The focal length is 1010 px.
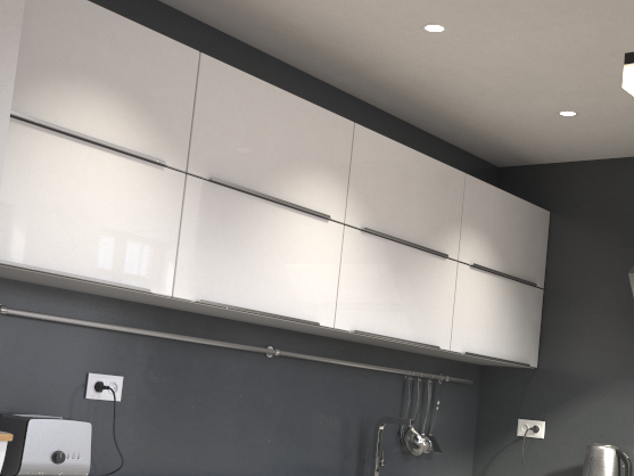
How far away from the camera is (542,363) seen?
5010 mm

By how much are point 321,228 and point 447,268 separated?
0.88 m

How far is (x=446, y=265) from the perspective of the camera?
438cm

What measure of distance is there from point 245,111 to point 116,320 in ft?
2.71

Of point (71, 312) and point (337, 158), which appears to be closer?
point (71, 312)

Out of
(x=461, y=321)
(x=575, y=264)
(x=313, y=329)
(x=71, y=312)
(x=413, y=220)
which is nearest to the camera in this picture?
(x=71, y=312)

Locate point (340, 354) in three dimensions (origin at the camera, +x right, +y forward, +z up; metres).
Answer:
(0.10, 4.31, -0.50)

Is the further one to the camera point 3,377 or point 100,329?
point 100,329

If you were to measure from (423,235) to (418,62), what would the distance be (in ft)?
2.43

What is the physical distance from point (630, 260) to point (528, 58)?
4.88 feet

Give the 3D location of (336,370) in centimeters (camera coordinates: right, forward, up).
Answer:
(8, 429, -57)

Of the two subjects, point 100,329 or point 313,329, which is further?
point 313,329

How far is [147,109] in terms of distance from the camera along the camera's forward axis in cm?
310

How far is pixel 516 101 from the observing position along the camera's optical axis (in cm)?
428

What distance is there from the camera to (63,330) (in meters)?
3.21

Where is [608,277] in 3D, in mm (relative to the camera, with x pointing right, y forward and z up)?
(1404, 4881, -191)

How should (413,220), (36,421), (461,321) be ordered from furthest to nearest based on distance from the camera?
1. (461,321)
2. (413,220)
3. (36,421)

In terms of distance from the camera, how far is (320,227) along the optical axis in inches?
147

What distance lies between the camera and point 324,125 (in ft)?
12.3

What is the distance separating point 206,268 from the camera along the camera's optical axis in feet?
10.7

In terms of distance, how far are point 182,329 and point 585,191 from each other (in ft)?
7.80

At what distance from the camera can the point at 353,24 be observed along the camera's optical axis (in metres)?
3.61

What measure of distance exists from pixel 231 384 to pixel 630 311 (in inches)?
81.3
